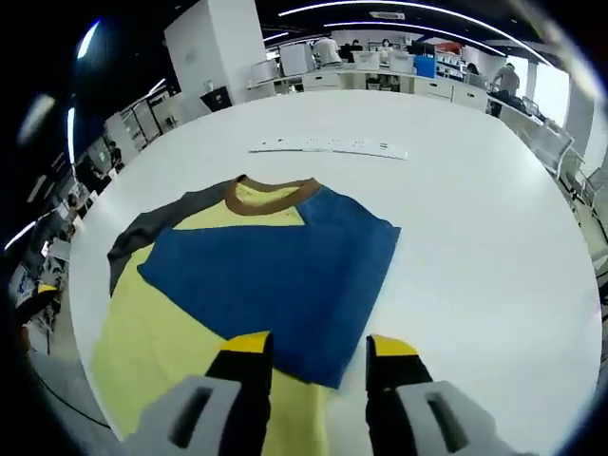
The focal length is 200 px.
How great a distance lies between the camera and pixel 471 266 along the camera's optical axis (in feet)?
0.481

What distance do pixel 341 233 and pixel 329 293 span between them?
2.45 inches

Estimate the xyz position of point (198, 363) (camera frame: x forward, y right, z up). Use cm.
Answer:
(13.1, -10.4, -10.9)

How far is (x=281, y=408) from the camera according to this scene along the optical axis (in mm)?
106

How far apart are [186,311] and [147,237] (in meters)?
0.182

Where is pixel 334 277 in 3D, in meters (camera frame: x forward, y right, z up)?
(0.164, 0.017, -0.030)

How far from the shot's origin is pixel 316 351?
12.9 cm

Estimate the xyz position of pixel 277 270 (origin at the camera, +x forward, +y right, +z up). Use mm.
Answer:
(178, -33, -26)

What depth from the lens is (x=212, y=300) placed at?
16.7cm

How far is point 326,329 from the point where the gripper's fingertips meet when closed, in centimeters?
1.5

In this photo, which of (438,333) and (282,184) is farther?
(282,184)

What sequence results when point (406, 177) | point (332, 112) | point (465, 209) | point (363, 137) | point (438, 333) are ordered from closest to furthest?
point (438, 333) < point (465, 209) < point (406, 177) < point (363, 137) < point (332, 112)

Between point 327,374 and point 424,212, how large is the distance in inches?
7.33

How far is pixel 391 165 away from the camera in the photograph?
25.8 cm

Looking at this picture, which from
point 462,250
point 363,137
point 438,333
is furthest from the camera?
point 363,137

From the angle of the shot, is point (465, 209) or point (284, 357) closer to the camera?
point (284, 357)

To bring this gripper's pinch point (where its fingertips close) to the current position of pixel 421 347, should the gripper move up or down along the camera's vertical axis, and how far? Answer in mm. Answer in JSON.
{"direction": "down", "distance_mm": 23}

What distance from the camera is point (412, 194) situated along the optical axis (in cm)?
21.6

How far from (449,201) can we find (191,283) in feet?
1.021

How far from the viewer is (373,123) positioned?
14.50 inches

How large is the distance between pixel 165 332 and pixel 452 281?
0.286 metres

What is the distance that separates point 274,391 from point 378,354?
9.0cm

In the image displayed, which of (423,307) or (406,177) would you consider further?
(406,177)

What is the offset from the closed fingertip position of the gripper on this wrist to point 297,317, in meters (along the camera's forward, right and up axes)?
(0.021, -0.024, -0.004)

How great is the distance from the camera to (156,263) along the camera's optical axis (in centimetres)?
20.9

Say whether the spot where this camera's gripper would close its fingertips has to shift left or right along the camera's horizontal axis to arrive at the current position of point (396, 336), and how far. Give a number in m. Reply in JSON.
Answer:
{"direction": "right", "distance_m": 0.050}

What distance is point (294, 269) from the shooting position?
17.6 centimetres
